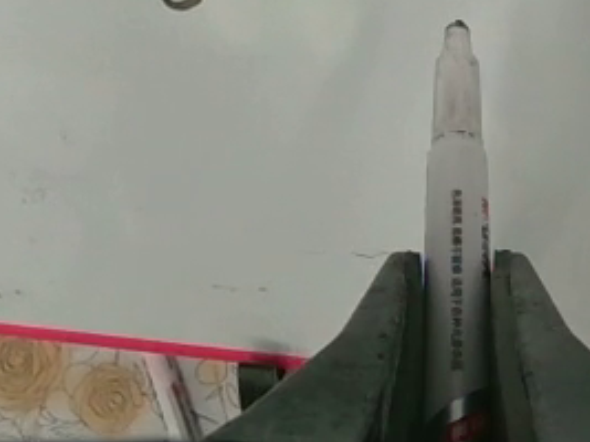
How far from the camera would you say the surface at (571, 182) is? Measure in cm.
27.4 cm
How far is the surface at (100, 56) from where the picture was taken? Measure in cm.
30.0 cm
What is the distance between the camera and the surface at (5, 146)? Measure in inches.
13.2 in
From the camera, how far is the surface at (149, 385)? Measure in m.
0.391 m
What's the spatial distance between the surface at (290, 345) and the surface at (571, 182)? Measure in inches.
4.9 in
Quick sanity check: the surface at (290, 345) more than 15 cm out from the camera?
yes
